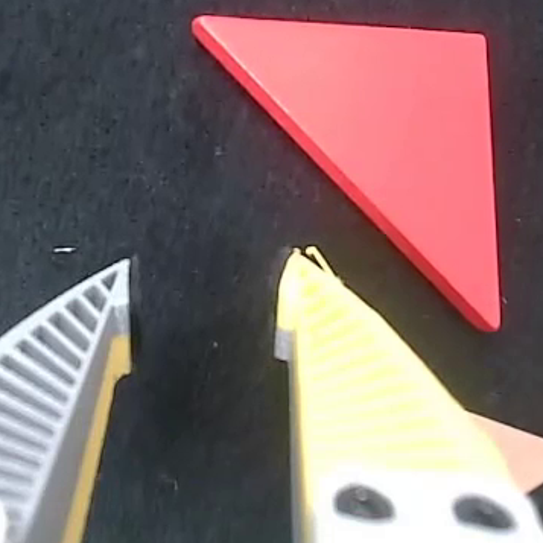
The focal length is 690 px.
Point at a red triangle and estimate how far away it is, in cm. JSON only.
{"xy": [374, 140], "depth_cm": 15.7}
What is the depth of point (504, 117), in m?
0.17
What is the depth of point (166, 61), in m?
0.16
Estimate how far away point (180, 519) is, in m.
0.14
